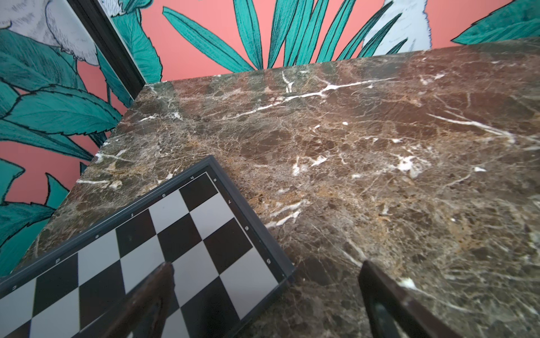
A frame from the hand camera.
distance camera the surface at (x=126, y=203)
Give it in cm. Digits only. 21.4
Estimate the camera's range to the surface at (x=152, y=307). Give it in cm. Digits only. 8.0
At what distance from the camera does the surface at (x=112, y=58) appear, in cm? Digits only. 36.2
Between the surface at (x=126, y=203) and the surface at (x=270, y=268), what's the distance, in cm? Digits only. 18.5
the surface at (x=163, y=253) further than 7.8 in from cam No.
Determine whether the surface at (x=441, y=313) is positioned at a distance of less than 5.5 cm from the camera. No.
